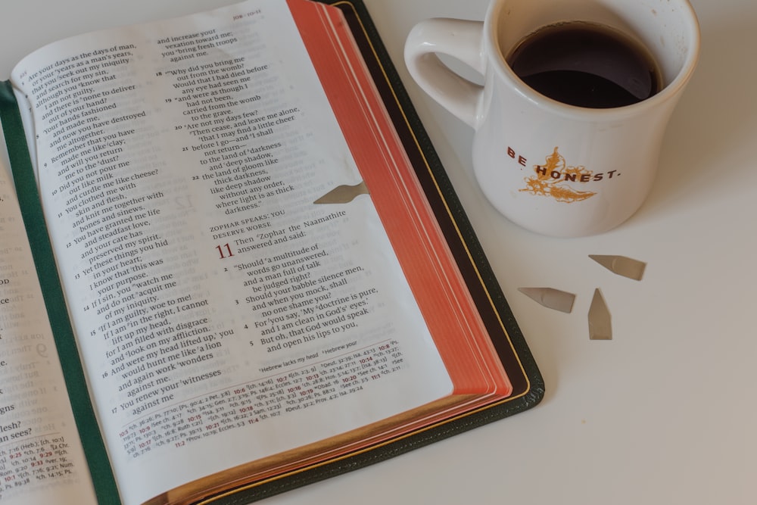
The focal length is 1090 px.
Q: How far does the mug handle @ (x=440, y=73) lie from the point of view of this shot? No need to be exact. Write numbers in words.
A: Forty-seven centimetres
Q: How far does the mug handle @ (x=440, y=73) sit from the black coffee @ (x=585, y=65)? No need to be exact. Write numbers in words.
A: Six centimetres
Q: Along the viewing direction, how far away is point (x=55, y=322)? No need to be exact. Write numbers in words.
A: Forty-eight centimetres
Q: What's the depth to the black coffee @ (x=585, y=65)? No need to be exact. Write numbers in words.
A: Forty-seven centimetres
